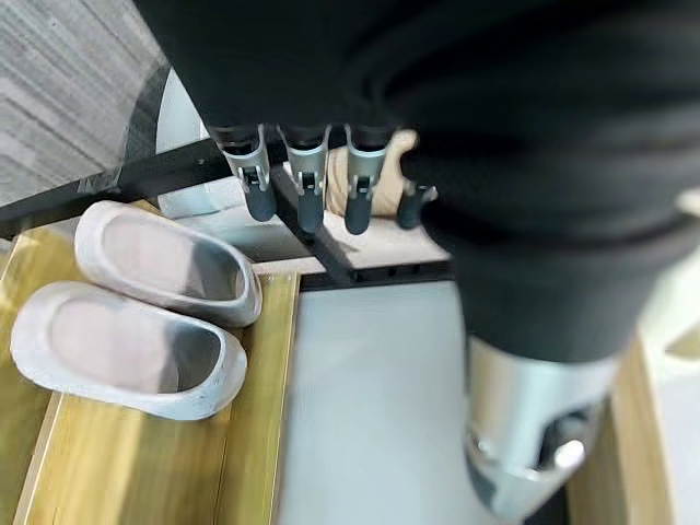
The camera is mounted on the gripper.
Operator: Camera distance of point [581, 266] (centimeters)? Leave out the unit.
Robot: 5.7
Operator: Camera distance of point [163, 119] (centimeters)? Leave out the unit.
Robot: 73.9
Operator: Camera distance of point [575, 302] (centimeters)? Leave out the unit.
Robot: 6.2
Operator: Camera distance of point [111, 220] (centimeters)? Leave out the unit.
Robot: 28.9
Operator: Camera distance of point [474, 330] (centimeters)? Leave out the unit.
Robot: 8.2
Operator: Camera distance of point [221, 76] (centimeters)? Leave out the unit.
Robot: 8.0
